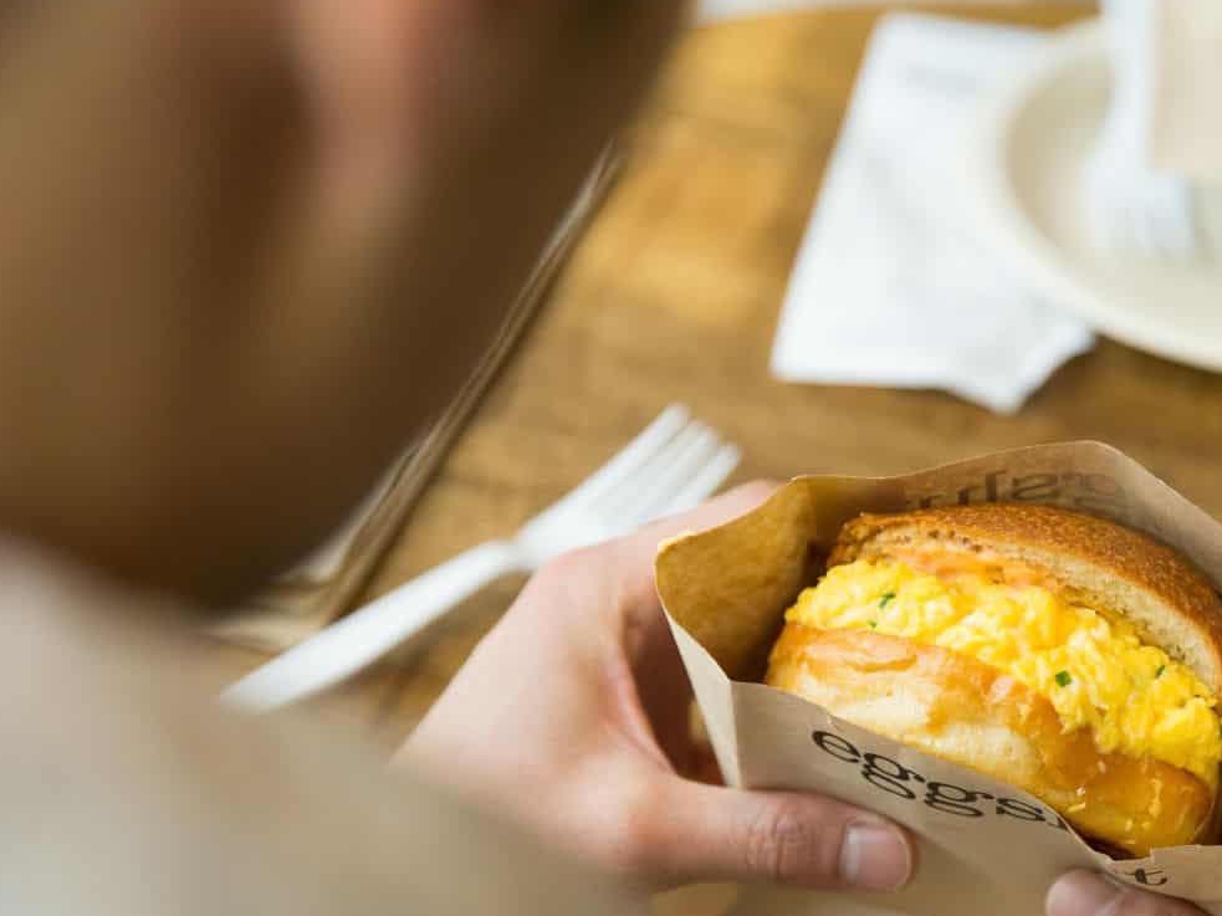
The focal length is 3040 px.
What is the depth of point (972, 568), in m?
0.674
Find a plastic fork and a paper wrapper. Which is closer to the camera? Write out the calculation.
Plastic fork: pixel (561, 528), depth ≈ 80.9 cm
Paper wrapper: pixel (944, 796), depth ≈ 64.8 cm
Depths: 64.8 < 80.9
Closer: paper wrapper
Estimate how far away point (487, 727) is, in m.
0.689
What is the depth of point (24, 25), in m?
0.375
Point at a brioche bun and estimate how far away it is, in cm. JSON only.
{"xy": [1027, 663], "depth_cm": 66.1}
